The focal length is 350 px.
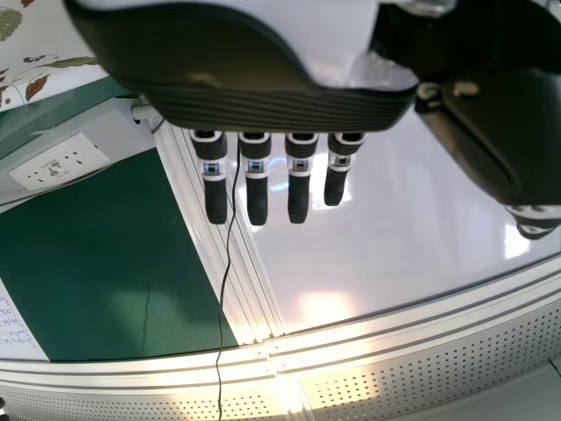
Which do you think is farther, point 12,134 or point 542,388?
point 542,388

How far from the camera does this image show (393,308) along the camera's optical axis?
2.042ft

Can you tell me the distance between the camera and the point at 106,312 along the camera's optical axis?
658 millimetres

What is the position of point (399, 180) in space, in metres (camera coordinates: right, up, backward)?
(0.176, 0.033, -0.533)

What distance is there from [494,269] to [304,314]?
15.03 inches

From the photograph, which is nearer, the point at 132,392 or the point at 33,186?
the point at 33,186

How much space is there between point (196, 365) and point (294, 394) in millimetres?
227

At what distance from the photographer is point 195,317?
64.5cm

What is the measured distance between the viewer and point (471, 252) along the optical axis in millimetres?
578

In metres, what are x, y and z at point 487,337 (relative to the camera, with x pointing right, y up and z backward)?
(0.436, -0.299, -0.643)

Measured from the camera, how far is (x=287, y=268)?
0.598 metres

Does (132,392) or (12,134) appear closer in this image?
(12,134)

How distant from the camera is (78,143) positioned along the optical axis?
18.41 inches

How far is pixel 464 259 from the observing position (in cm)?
58.3

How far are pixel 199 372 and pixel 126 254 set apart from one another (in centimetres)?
30.7

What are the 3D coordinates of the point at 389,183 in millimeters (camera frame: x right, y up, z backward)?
(161, 27, -536)

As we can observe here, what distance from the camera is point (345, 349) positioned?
2.123ft

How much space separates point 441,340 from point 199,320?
49.5 cm

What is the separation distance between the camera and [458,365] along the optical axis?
26.45 inches

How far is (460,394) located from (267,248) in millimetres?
628

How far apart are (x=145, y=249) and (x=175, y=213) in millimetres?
100
